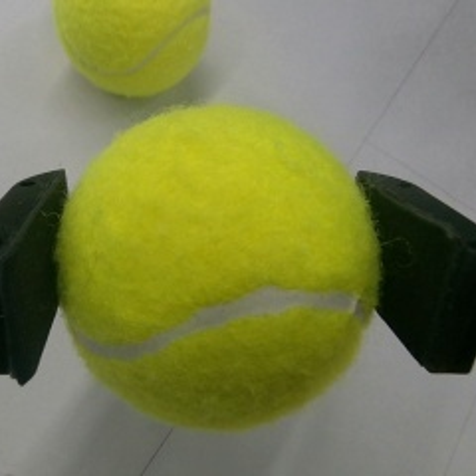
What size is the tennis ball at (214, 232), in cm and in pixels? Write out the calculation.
Actual size ≈ 6.5 cm
Endpoints: (202, 108), (235, 428)
Size in pixels = √((235 - 202)² + (428 - 108)²) = 322 px
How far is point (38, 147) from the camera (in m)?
0.193
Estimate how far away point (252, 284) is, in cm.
7.5
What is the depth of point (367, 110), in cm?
22.2
